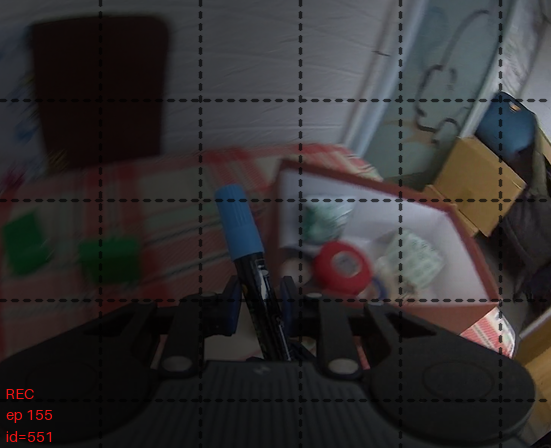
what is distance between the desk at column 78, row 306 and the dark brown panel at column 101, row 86 0.282 m
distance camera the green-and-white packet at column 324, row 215 0.341 m
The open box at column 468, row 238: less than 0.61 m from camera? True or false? true
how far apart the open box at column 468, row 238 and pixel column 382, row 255 0.129 m
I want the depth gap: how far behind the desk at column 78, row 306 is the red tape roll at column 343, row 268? 0.088 m
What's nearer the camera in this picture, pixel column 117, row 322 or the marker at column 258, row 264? pixel column 117, row 322
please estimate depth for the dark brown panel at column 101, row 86 0.296 m
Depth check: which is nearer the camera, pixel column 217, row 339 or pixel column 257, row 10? pixel column 217, row 339
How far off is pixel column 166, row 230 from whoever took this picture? 0.320 m
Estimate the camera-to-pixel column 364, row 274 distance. 0.313 m
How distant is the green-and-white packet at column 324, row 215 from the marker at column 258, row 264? 0.220 m
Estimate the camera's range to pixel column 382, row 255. 0.380 m
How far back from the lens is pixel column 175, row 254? 0.302 m
